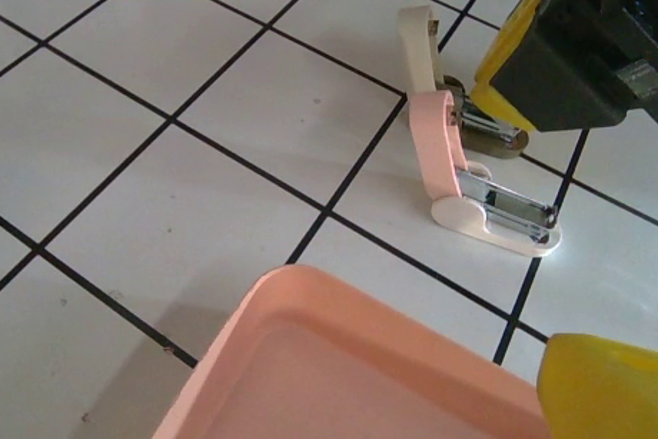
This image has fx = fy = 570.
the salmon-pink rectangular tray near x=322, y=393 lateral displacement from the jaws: right 27 millimetres
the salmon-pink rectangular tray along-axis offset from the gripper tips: 96 millimetres
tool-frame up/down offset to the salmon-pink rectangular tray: down 120 millimetres
